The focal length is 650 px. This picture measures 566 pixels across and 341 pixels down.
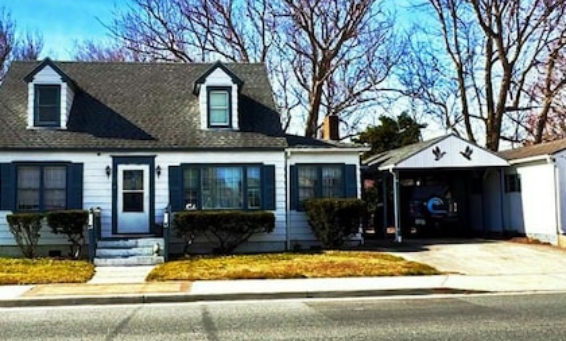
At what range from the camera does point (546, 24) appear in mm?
30055

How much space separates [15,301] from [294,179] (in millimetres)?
10552

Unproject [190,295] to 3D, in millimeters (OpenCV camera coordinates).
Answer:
(-1634, 2207, 11481)

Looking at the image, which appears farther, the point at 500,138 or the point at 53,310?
the point at 500,138

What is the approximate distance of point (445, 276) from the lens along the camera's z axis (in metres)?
14.2

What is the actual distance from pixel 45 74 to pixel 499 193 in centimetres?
1631

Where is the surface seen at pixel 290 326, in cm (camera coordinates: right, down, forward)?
(9, 208, 880)

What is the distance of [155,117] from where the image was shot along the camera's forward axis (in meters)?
20.6

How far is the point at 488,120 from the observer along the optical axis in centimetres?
3190

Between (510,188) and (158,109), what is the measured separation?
41.5 ft

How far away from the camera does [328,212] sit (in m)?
19.2

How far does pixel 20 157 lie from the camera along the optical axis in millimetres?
18478

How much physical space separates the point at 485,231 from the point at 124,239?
46.0 feet

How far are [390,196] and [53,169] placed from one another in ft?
42.6

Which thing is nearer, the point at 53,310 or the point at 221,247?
the point at 53,310

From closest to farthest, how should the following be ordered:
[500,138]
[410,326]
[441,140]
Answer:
[410,326] < [441,140] < [500,138]

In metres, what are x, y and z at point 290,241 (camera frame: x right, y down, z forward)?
(0.21, 2.17, 19.99)

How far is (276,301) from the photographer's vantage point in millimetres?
11356

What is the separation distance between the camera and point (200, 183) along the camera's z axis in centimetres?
1948

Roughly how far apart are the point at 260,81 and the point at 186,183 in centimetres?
526

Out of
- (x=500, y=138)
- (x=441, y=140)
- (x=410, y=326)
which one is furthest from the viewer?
(x=500, y=138)

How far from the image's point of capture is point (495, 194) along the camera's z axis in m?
24.5

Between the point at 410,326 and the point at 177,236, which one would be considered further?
the point at 177,236
